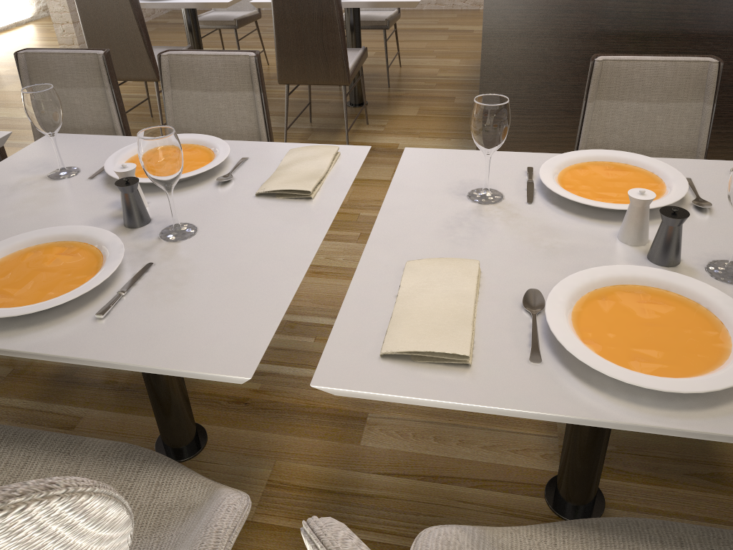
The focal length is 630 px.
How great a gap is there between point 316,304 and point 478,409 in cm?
153

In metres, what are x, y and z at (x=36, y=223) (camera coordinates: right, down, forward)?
(-0.75, -0.06, 1.44)

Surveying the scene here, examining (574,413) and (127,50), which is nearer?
(574,413)

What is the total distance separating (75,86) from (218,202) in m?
1.15

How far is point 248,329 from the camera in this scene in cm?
108

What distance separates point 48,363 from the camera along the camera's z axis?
219cm

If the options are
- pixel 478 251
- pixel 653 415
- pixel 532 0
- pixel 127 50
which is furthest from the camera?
pixel 127 50

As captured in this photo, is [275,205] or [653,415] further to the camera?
[275,205]

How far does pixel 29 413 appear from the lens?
6.51 feet

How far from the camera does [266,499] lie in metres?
1.68

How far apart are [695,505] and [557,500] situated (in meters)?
0.35

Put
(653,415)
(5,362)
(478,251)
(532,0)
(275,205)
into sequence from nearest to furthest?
(653,415) → (478,251) → (275,205) → (5,362) → (532,0)

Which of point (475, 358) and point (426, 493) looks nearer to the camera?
point (475, 358)

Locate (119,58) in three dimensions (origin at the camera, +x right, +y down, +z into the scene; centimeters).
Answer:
(-141, -109, 363)

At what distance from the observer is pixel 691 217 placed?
1.34 metres

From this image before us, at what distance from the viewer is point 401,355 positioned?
100 centimetres

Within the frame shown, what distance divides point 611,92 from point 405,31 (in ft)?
15.2

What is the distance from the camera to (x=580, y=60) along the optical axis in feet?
9.47

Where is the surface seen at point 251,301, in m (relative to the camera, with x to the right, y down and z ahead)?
(-0.21, 0.10, 1.14)

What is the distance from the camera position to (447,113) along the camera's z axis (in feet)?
13.7

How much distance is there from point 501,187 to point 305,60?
7.20 feet

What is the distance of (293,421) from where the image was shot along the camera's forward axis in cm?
191

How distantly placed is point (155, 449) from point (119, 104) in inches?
48.0
